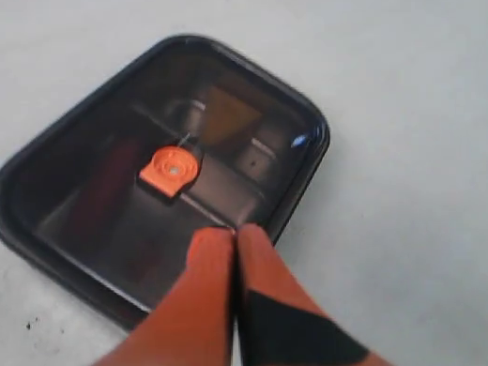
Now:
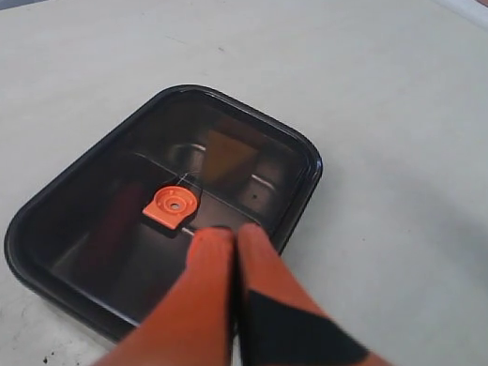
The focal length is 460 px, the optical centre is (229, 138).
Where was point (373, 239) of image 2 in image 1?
[374, 214]
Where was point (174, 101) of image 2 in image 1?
[175, 52]
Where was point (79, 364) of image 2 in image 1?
[64, 332]
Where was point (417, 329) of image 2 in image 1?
[412, 308]
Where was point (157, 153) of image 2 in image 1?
[154, 110]
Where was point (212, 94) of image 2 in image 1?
[216, 47]
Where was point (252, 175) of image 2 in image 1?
[253, 140]
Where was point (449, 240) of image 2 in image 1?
[451, 218]
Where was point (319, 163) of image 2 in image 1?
[326, 134]
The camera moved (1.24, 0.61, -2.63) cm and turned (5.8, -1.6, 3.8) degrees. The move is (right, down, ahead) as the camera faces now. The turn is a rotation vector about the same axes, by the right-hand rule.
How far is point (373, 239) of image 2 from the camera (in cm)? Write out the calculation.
Match in image 1: (374, 214)
Lens distortion: small
Without the rotation = (374, 214) rotated by (-5.8, 1.6, -3.8) degrees = (398, 253)
Disparity in x = 398 − 373 = 25 px
Pixels from centre = 398 − 229 = 169 px
Depth = (focal length × move right − pixels from centre × move ahead) ÷ disparity = (460 × 1.24 − 169 × (-2.63)) ÷ 25 = (570.4 − (-444.47)) ÷ 25 = 1014.87 ÷ 25 = 40.6 cm
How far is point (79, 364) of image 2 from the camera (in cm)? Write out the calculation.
Match in image 1: (64, 332)
Lens distortion: small
Without the rotation = (64, 332) rotated by (-5.8, 1.6, -3.8) degrees = (86, 398)
Disparity in y = 398 − 364 = 34 px
Pixels from centre = 398 − 138 = 260 px
Depth = (focal length × move down − pixels from centre × move ahead) ÷ disparity = (460 × 0.61 − 260 × (-2.63)) ÷ 34 = (280.6 − (-683.8)) ÷ 34 = 964.4 ÷ 34 = 28.4 cm
